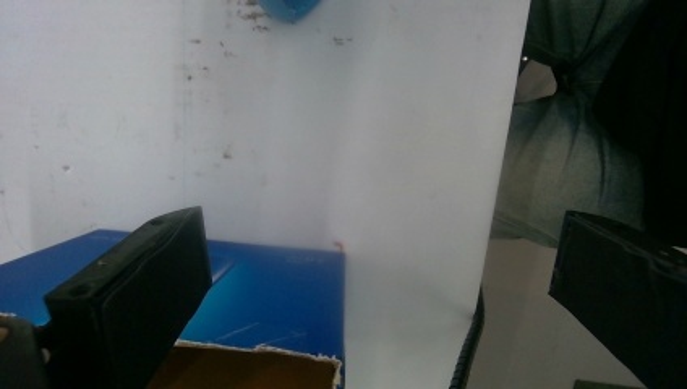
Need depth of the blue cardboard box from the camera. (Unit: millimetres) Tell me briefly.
223 millimetres, roughly.
